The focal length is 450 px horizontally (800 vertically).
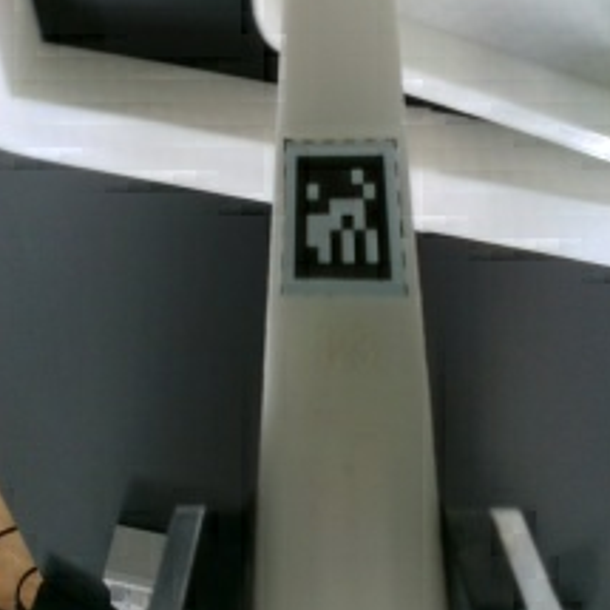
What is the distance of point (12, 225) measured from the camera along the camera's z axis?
0.970 ft

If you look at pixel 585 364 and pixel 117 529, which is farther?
pixel 117 529

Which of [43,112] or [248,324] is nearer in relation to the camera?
[43,112]

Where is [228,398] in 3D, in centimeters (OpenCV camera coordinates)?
(-6.0, 4.1, 35.1)

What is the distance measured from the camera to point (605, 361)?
29.3 centimetres

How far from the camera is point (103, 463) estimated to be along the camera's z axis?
41.1cm

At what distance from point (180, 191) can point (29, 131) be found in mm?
78

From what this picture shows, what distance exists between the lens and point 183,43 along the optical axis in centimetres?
22.9

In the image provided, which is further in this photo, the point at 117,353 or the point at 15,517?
the point at 15,517

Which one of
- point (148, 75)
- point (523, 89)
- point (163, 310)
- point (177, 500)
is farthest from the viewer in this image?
point (177, 500)

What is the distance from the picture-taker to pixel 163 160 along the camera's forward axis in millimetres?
221

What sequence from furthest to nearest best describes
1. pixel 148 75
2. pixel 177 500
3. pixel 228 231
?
pixel 177 500
pixel 228 231
pixel 148 75

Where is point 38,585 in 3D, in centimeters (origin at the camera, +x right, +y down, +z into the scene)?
(-31.9, 18.9, 54.5)

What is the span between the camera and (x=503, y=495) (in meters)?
0.37

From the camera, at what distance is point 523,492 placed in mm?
363

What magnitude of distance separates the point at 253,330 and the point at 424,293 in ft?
0.38

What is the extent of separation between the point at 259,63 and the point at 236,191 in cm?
3.9

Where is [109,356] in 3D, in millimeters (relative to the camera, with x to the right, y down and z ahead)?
(-148, 22, 344)

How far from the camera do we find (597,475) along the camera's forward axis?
0.34 metres

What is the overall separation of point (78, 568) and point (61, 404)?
0.616 feet

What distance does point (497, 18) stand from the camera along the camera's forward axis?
0.20 metres

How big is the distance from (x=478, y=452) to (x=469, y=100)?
199mm

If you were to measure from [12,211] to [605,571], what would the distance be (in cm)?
50.2
